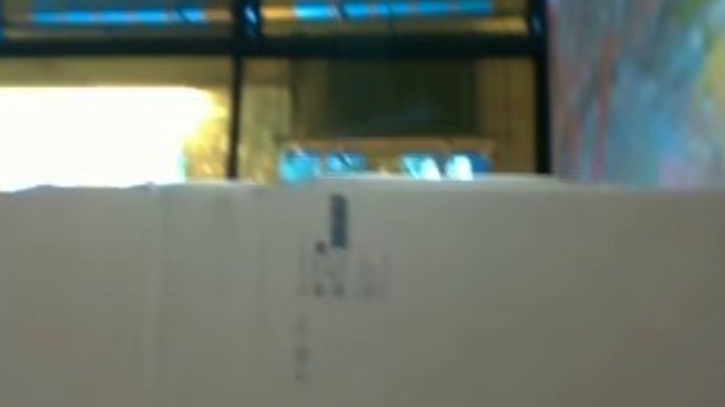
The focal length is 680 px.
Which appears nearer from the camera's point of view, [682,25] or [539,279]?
[539,279]

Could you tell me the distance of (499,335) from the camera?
801 millimetres

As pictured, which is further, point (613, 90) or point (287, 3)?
point (287, 3)

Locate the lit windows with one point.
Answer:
(256,65)

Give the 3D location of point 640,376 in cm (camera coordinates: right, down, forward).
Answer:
(31.1, 19.5, 77.9)

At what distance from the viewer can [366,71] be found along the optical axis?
2.93 metres

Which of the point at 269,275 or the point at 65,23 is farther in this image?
the point at 65,23

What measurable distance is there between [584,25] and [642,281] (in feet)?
4.93

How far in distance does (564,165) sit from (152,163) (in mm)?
1731

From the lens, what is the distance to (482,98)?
2870mm

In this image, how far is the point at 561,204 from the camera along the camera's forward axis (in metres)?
0.82

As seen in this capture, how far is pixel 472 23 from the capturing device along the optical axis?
2.90 meters

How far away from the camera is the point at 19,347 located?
2.730 ft

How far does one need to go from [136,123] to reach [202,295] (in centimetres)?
233.7

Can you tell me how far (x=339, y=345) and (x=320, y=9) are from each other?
2373mm

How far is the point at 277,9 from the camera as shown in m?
2.97

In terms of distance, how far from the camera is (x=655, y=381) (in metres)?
0.78

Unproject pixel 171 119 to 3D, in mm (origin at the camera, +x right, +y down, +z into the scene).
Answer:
(-858, -376, 2963)
